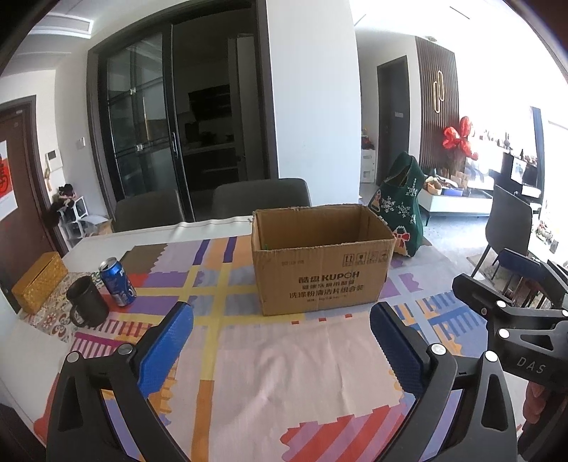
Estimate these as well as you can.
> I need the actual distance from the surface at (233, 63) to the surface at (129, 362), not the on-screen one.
~1.87m
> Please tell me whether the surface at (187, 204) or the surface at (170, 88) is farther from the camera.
the surface at (187, 204)
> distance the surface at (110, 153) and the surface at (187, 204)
~0.90m
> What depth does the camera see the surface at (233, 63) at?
~1.24m
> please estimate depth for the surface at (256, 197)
~0.82m
